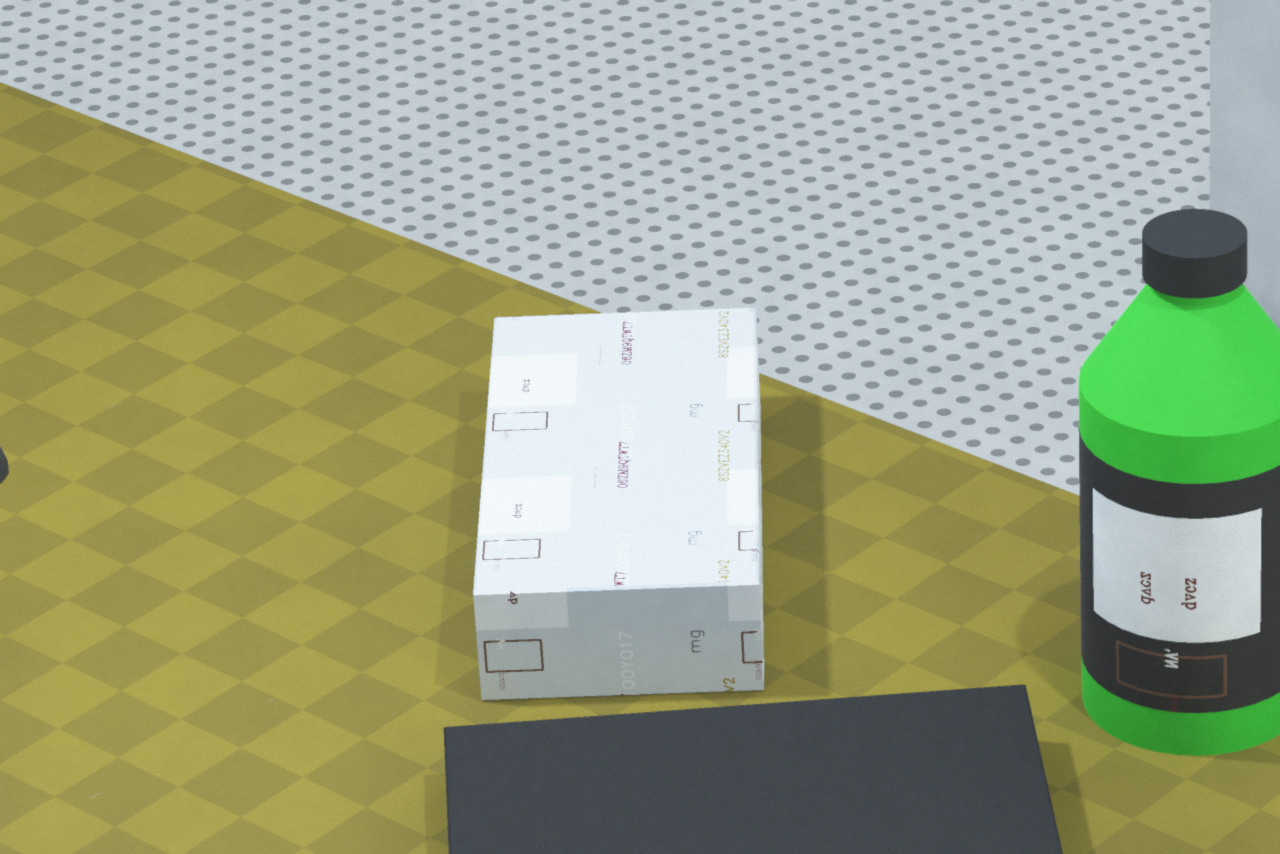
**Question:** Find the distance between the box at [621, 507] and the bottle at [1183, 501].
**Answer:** Approximately 0.6 feet

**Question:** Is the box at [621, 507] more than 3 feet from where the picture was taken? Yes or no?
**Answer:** Yes

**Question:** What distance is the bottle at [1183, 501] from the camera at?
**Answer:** Approximately 4.9 feet

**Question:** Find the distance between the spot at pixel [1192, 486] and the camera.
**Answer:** Approximately 4.9 feet

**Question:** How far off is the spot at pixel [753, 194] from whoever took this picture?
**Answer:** Approximately 12.0 feet

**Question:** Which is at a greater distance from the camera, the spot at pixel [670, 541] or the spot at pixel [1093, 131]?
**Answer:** The spot at pixel [1093, 131]

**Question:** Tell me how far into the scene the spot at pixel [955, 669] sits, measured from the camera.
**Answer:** Approximately 5.2 feet

